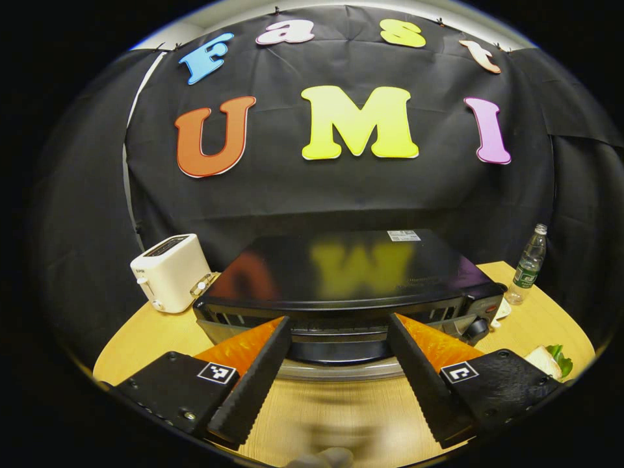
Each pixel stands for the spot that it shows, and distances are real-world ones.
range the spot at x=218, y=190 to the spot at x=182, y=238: 182 mm.
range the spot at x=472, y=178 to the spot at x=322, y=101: 503 mm.
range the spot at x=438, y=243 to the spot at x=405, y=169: 327 mm.
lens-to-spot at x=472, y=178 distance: 453 mm.
